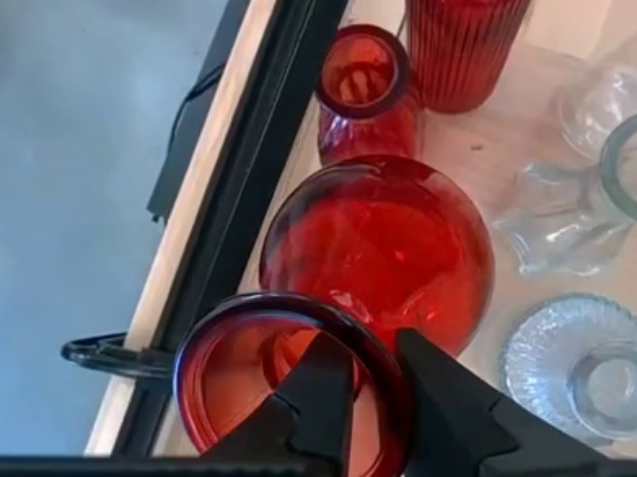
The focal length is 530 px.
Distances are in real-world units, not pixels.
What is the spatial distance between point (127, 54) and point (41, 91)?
0.25m

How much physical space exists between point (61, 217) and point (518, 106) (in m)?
1.29

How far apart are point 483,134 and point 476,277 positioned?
185 mm

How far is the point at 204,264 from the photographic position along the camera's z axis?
1.135 feet

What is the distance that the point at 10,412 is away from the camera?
4.285ft

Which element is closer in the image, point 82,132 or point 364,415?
point 364,415

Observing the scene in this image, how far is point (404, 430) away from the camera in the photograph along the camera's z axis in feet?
0.27

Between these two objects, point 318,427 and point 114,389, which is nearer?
point 318,427

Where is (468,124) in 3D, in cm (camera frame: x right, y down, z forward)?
(8.5, -6.4, 29.9)

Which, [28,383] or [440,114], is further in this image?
[28,383]

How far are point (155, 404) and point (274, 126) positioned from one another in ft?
0.64

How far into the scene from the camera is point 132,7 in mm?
1371

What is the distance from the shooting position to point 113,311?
1289mm

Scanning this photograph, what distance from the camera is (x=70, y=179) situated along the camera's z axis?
4.408ft

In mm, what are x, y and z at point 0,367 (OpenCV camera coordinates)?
(-800, 325, 1322)

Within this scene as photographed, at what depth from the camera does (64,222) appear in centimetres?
133.4

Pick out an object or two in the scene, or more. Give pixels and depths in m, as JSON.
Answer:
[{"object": "standing red vases", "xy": [367, 85], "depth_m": 0.204}]

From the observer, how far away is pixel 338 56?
0.20 metres
